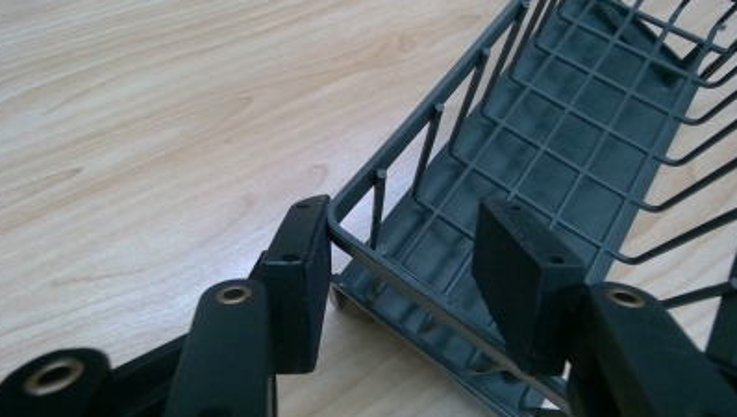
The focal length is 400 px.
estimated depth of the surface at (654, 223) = 209mm.
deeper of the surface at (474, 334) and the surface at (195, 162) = The surface at (195, 162).
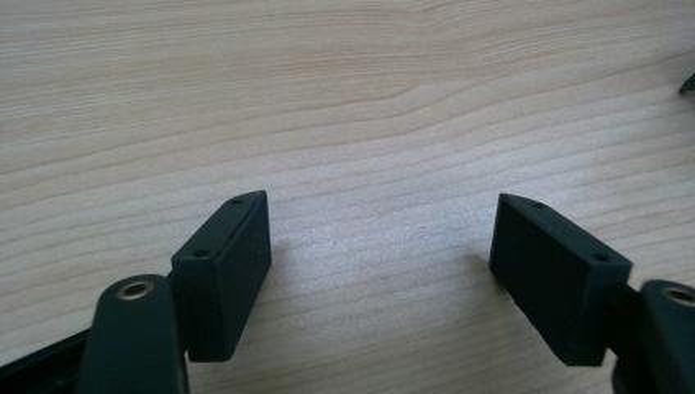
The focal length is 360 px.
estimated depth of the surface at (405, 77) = 144mm.
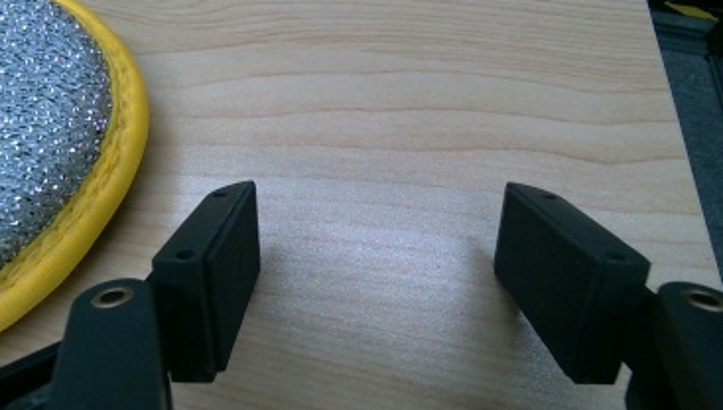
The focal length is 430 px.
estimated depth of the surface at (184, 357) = 68mm.
